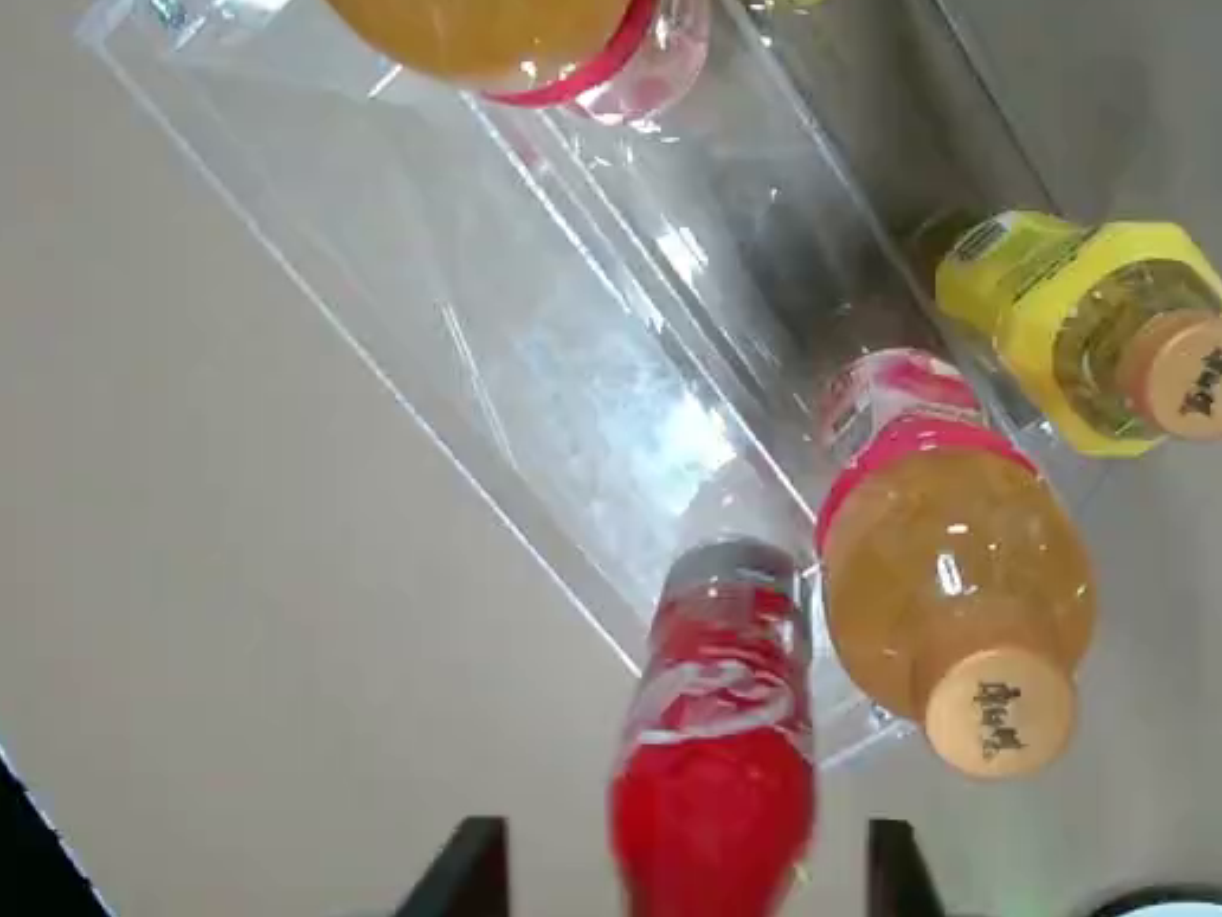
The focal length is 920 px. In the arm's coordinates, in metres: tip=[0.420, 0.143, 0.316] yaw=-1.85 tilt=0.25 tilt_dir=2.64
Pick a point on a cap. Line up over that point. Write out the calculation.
Cap: at (1192, 368)
Going straight down, the gripper lands at: (747, 553)
Error right in the image ~ 0.110 m
Error up in the image ~ 0.066 m
Image right, in the arm's axes = (cos(yaw), sin(yaw)) = (cos(-1.85), sin(-1.85)) = (-0.276, -0.961)
Image up, in the arm's axes = (-sin(yaw), cos(yaw)) = (0.961, -0.276)
Move = error right * image right + error up * image up = 0.110 * (-0.276, -0.961) + 0.066 * (0.961, -0.276) = (0.033, -0.124) m
Target = tip + move = (0.420, 0.143) + (0.033, -0.124) = (0.453, 0.019) m
Distance to move = sqrt(0.033**2 + (-0.124)**2) = 0.128 m
Lined up to begin with (within 0.02 m)? 0.128 >= 0.02, so no
